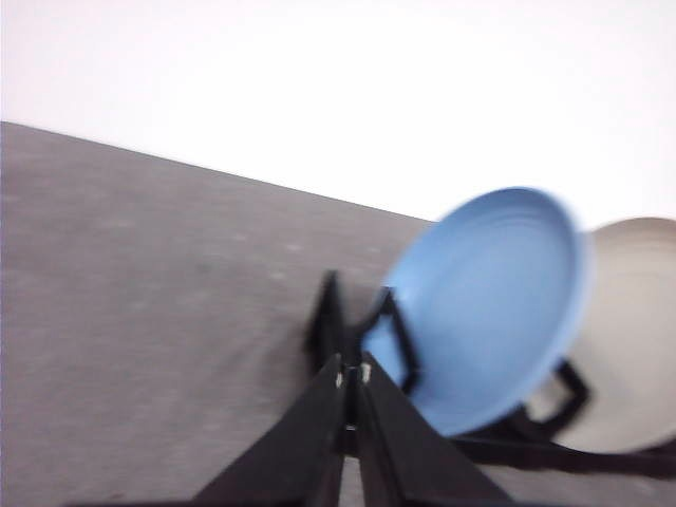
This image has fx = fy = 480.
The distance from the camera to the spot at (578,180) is 81.1 cm.
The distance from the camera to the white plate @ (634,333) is 39.9 cm.
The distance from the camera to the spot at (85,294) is 40.7 cm.
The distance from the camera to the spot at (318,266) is 56.6 cm.
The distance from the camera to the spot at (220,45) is 65.6 cm.
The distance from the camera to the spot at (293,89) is 69.2 cm.
